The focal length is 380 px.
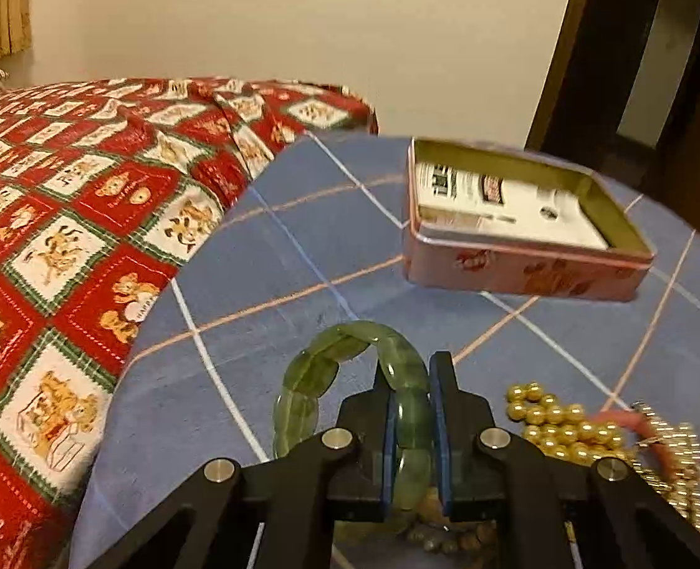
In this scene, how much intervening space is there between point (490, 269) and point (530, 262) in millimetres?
28

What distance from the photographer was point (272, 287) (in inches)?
9.43

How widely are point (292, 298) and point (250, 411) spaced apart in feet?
0.265

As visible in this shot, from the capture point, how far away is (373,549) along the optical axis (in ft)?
0.431

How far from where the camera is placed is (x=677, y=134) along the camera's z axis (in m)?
2.134

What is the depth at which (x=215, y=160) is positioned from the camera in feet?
1.185

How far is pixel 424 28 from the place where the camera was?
114.9cm

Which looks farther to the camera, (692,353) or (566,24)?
(566,24)

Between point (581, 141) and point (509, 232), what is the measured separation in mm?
3077

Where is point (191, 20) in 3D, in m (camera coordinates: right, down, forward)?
(-0.756, -1.126, 1.298)

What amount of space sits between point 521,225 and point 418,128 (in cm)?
124.5

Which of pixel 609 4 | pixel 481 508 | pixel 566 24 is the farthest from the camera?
pixel 609 4

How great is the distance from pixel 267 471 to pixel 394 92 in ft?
4.928

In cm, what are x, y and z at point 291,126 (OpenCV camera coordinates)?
(-7.9, -19.6, 45.2)

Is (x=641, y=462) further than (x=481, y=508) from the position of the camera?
Yes

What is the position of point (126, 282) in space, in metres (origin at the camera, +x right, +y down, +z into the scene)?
(-0.165, 0.001, 0.247)

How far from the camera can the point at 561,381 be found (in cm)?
20.3

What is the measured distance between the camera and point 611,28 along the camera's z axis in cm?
188.1

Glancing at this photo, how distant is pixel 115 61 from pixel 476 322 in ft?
7.177

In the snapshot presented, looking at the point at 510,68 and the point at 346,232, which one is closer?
the point at 346,232

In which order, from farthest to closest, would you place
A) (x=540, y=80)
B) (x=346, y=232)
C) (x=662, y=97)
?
(x=662, y=97) → (x=540, y=80) → (x=346, y=232)

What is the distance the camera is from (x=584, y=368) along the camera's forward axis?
0.687 feet

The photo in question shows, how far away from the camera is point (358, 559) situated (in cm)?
12.7
